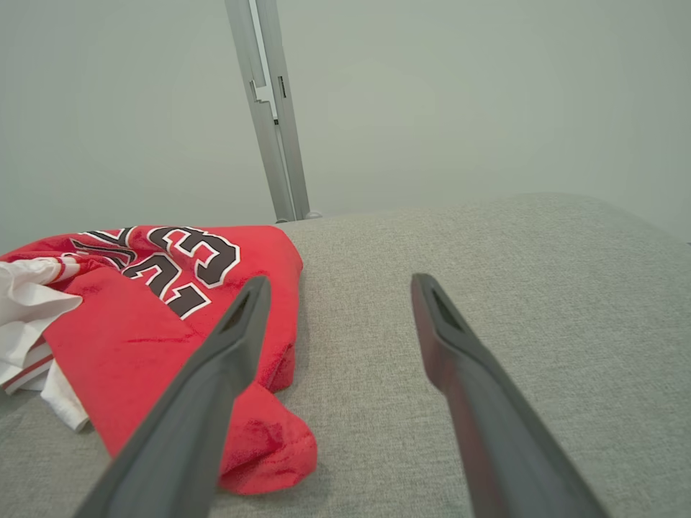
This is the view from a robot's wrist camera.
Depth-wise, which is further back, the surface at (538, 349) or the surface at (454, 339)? the surface at (538, 349)
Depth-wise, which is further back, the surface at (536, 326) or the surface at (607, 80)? the surface at (607, 80)
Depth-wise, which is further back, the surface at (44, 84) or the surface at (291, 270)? the surface at (44, 84)
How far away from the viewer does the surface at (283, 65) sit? 597 mm
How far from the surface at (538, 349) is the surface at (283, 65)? 580 mm
